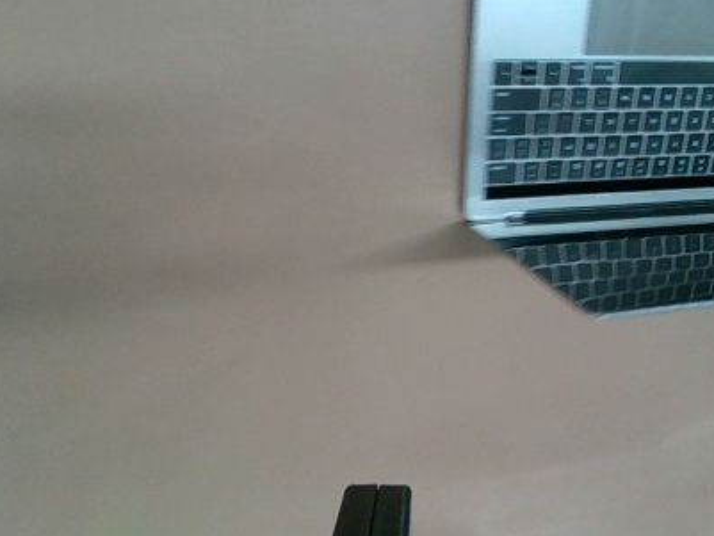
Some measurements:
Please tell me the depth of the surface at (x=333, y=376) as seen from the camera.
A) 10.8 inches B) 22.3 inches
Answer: B)
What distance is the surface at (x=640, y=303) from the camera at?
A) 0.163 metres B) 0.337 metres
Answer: B)
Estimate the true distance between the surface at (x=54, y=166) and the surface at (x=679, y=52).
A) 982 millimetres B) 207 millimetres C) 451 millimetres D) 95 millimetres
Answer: C)
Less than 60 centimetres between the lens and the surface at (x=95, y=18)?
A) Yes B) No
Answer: A)
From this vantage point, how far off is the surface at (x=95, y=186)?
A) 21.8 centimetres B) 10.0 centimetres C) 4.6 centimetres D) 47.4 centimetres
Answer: D)
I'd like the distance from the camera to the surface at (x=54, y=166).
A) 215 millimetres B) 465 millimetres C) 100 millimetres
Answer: B)
